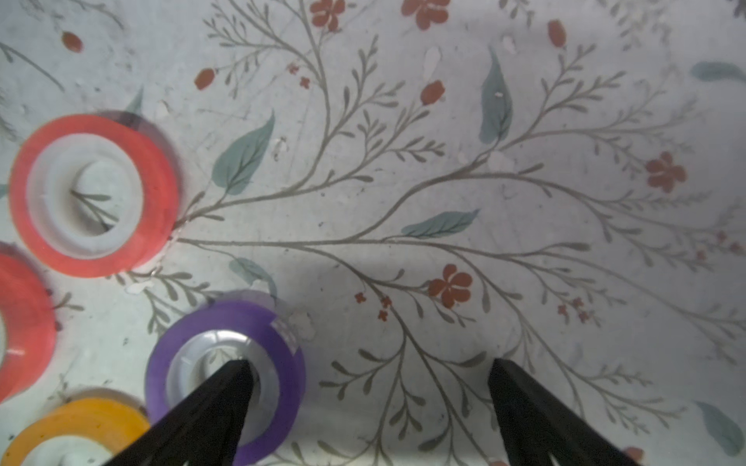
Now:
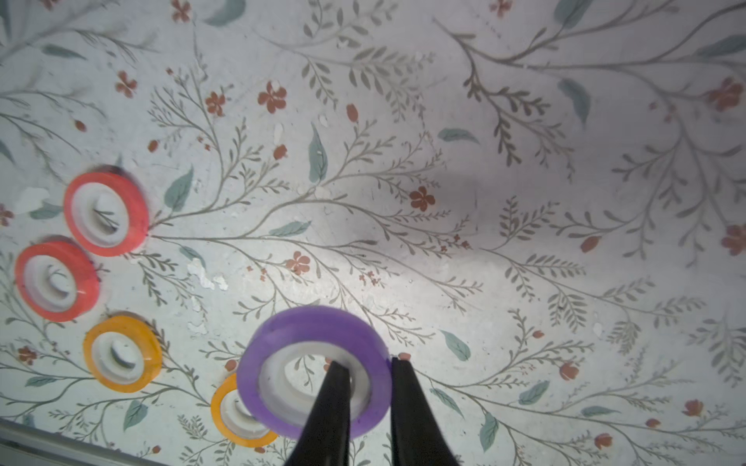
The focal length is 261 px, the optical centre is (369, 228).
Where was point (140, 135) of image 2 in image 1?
[184, 60]
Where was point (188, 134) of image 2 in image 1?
[272, 60]
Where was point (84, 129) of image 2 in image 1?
[78, 49]
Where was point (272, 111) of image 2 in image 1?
[424, 26]
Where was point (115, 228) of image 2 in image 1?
[109, 226]
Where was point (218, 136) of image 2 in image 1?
[326, 65]
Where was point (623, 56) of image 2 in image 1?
out of view
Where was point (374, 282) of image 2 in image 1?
[584, 317]
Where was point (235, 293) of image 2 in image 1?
[328, 345]
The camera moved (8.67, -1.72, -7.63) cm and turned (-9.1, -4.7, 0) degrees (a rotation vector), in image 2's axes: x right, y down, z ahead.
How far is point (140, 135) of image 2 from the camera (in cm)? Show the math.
In image 1: (184, 60)
Lens distortion: small, but non-square pixels can throw off triangulation
Depth ~ 16.8 cm
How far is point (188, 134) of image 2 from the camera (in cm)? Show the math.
In image 1: (272, 60)
Lens distortion: small, but non-square pixels can throw off triangulation
Depth ~ 16.5 cm
